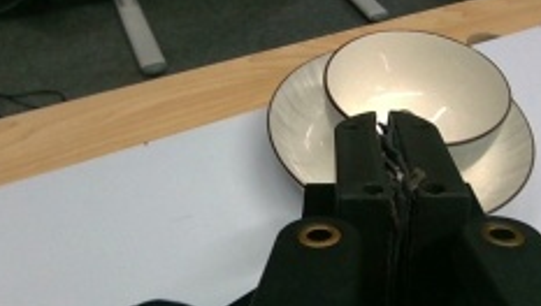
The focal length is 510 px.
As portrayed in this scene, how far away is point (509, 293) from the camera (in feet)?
0.192

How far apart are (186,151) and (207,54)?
122.8 centimetres

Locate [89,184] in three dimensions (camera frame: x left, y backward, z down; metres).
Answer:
(0.117, -0.347, 0.020)

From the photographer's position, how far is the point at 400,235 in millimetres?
84

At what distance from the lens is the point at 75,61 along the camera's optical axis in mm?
1537

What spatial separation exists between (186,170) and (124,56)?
1.289 meters

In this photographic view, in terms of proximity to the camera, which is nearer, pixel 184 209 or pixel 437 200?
pixel 437 200

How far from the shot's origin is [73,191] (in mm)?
343

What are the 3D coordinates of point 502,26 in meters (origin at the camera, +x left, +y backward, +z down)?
(-0.252, -0.517, -0.137)

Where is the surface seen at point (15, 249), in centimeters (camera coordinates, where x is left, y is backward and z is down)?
(14.6, -31.3, 5.6)

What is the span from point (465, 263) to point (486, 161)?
0.931 feet

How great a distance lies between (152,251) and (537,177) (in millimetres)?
263

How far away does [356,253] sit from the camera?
0.227 ft

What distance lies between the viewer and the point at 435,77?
0.335 meters

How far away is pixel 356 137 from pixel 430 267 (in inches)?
1.25

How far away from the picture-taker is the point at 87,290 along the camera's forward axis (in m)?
0.292

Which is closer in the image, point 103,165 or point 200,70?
point 103,165

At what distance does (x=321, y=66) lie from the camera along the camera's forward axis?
0.390 meters

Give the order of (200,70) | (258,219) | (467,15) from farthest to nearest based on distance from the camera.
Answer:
(467,15) > (200,70) > (258,219)

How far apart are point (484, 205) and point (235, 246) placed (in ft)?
0.495

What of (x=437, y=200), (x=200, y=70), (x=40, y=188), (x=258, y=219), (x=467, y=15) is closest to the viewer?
(x=437, y=200)

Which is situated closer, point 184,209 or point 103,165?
point 184,209

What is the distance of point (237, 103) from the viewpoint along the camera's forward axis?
17.03 inches
